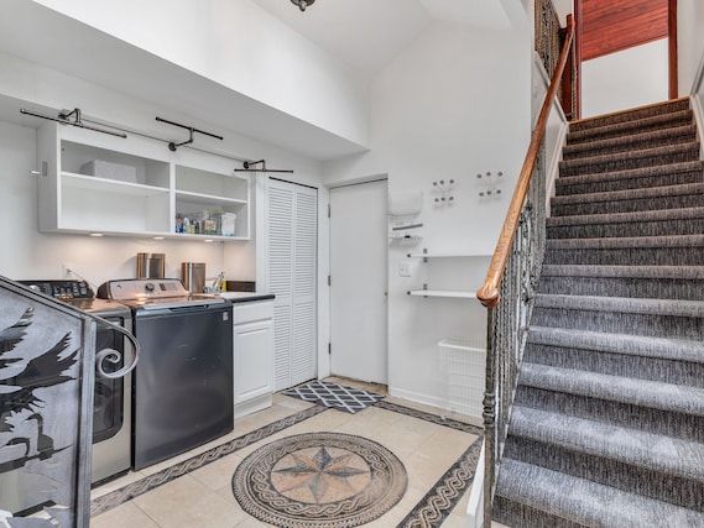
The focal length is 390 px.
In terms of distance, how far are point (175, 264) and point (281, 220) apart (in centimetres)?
104

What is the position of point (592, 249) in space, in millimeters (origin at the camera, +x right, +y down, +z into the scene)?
(1594, -98, 2650)

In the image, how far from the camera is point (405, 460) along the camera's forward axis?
247 centimetres

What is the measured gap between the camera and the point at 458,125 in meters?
3.33

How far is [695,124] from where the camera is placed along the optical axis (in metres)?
3.00

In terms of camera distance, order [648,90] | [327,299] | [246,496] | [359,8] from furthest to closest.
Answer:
[648,90] → [327,299] → [359,8] → [246,496]

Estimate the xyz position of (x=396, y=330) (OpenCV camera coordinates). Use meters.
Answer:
(0.41, 0.63, 3.68)

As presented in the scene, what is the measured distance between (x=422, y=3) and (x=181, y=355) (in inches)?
128

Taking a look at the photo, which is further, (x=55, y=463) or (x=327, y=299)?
(x=327, y=299)

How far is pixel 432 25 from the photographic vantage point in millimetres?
3460

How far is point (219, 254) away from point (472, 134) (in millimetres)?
2481

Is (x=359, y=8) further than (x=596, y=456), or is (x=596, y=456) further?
(x=359, y=8)

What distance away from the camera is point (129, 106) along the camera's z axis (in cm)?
263

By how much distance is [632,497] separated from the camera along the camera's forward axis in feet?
5.23

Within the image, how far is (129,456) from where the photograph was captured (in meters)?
2.32

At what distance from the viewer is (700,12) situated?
3013 mm

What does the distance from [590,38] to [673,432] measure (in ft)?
19.5

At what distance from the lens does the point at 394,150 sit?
145 inches

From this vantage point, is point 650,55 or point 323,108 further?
point 650,55

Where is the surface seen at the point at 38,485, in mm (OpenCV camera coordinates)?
(-934, 660, 1145)

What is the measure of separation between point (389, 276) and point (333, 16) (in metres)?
2.18

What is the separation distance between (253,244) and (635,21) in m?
5.78

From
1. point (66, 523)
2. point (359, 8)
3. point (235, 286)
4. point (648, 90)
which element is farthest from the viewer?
point (648, 90)
